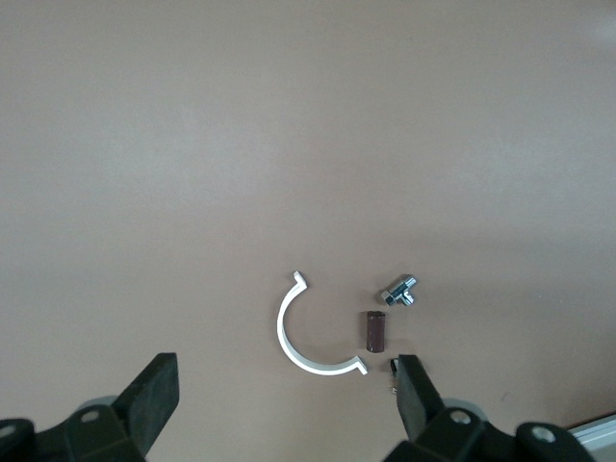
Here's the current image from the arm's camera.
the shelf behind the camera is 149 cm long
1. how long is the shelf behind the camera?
149 cm
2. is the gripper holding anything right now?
no, its fingers are wide open with nothing gripped between them.
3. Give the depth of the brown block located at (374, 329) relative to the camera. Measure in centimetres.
It's about 59.6cm away.
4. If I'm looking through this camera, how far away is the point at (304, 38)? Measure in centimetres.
It's roughly 57.2cm from the lens.
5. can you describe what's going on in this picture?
a few small items sit on a plain beige surface: a white curved piece, a dark brown cylinder-like piece and a shiny metal fitting. two black gripper fingers reach in from the bottom corners, and the tip of the right one partly hides another small dark object. there's also a bit of a pale edge or rail in the bottom right corner.
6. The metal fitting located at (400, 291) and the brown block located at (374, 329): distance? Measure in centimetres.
roughly 7.4cm
